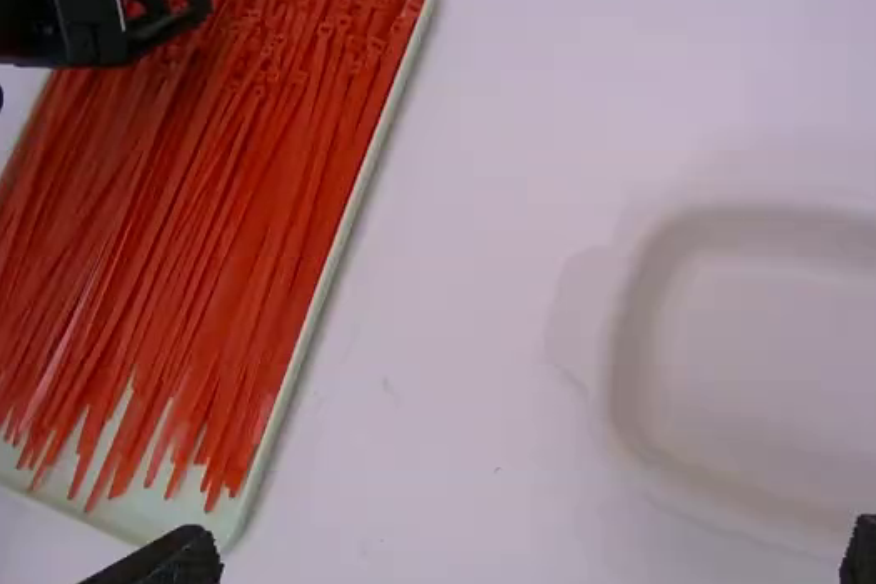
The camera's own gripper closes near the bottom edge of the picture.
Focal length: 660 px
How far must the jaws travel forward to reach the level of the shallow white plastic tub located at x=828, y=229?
~0.213 m
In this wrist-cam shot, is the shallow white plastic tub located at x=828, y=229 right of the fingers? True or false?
true
